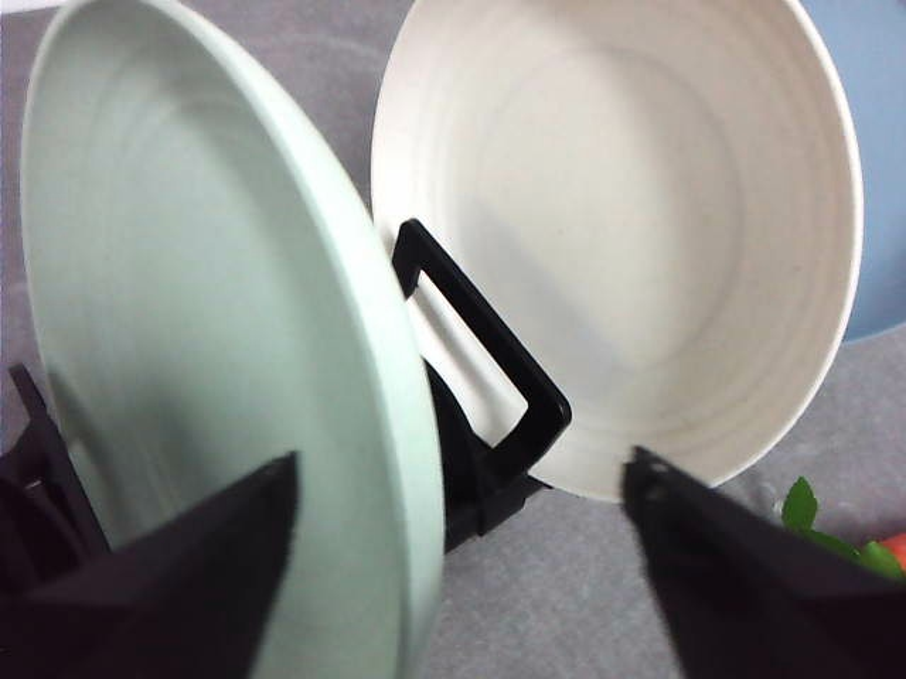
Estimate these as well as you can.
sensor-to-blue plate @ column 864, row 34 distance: 297 millimetres.
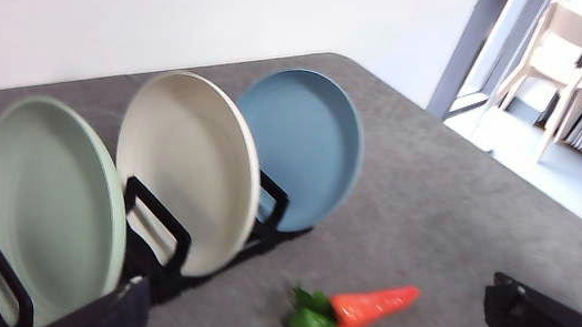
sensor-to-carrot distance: 534 millimetres.
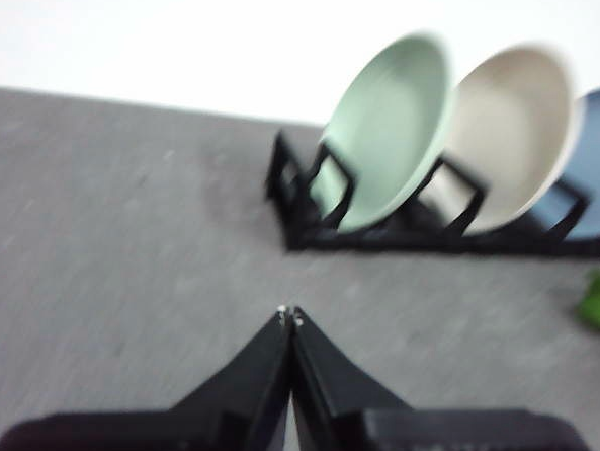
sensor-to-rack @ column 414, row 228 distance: 525 millimetres.
